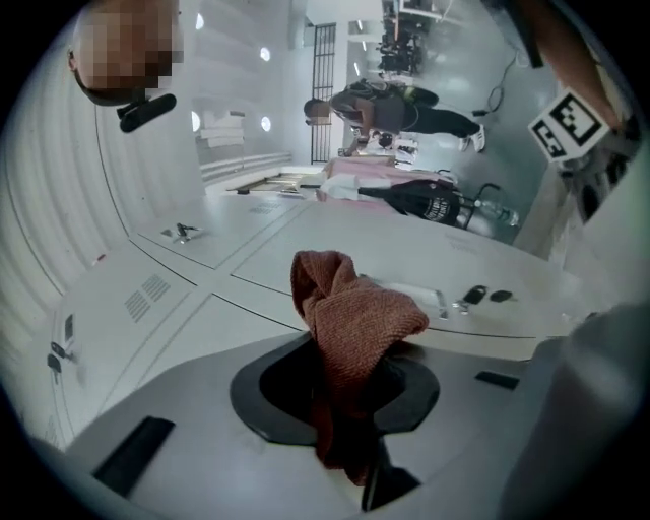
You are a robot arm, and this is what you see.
The distance between the lens and the cloth seen at [349, 316] is 8.3 cm.
From where the picture was taken, the surface at [304, 221] is about 28.5 cm away.
The distance separating the cloth seen at [349, 316] and the surface at [304, 221] is roughly 23.4 cm.
Measured point to point, the surface at [274, 132] and the surface at [444, 304] are 575.1 cm apart.
Along the camera's viewing axis, the surface at [413, 278] is 17.5 cm out.
The depth of the surface at [312, 134] is 398.3 cm.
